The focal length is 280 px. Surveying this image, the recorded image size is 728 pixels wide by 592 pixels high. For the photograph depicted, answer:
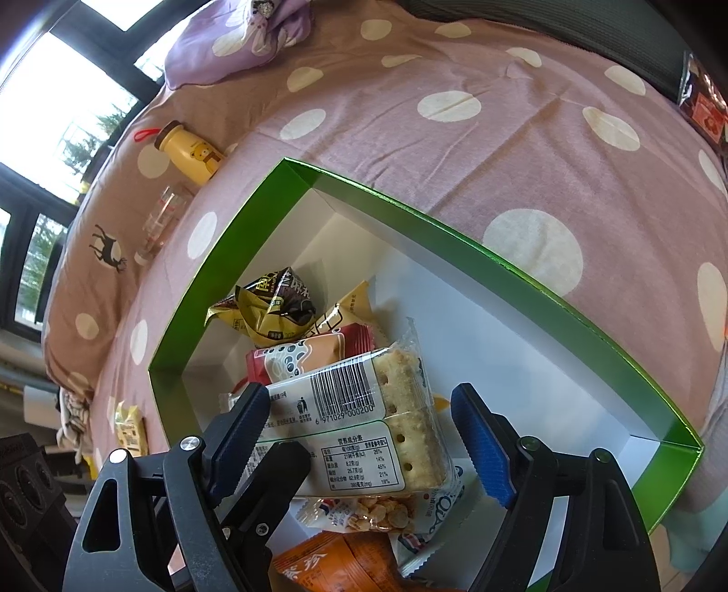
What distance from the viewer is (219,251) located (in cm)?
17.5

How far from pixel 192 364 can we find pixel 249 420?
0.520 feet

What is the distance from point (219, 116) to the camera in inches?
13.78

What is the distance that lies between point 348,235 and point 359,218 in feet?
0.078

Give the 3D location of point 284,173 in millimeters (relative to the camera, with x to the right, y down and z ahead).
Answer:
(-53, -95, 170)

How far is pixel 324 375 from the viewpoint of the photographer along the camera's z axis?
4.05 inches

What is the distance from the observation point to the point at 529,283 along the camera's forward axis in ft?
0.259

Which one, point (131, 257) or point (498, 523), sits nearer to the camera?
point (498, 523)

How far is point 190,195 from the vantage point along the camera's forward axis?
391 mm

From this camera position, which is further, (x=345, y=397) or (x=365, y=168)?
(x=365, y=168)

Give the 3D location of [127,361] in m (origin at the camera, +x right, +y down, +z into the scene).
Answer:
(-0.400, 0.085, 0.349)

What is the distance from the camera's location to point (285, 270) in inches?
6.86

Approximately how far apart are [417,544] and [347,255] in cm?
18.9

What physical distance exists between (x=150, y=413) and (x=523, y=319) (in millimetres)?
417

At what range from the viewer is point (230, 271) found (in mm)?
188

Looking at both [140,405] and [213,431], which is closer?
[213,431]

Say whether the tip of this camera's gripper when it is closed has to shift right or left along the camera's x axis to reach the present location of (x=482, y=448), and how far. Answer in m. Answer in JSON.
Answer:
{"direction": "right", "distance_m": 0.038}

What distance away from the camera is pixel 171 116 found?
1.035ft

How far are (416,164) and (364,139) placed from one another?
7.5 cm

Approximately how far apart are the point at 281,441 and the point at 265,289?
0.094 meters

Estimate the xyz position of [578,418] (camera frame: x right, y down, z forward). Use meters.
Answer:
(0.116, 0.057, 0.109)

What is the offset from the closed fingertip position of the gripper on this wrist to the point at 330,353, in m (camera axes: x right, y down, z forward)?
(-0.017, -0.016, 0.007)

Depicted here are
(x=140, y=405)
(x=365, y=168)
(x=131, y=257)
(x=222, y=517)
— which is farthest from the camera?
(x=131, y=257)

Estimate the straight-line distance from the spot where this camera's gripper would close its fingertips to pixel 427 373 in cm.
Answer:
4.5

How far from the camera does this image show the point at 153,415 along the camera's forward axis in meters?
0.277

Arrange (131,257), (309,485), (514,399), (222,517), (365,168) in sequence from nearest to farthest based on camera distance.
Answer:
(222,517), (309,485), (514,399), (365,168), (131,257)

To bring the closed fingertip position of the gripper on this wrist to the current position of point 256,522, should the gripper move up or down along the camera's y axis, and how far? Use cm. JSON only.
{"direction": "down", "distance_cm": 3.2}
